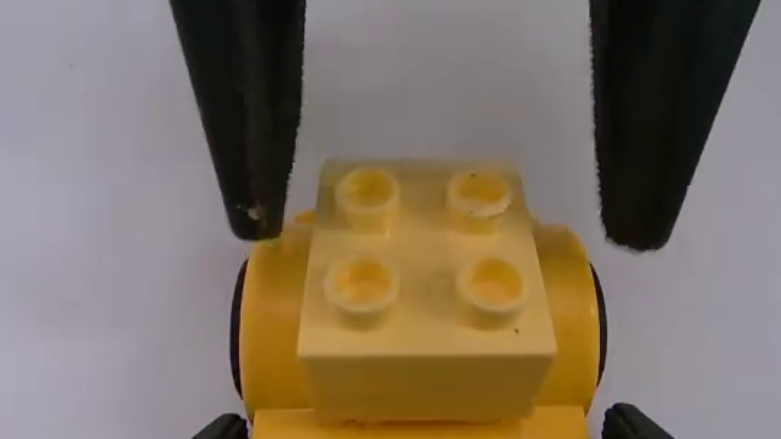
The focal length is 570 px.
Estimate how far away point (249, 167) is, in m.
0.072
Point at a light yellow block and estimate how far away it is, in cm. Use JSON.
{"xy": [426, 325], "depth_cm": 7.6}
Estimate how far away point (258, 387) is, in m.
0.088
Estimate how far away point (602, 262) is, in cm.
13.3
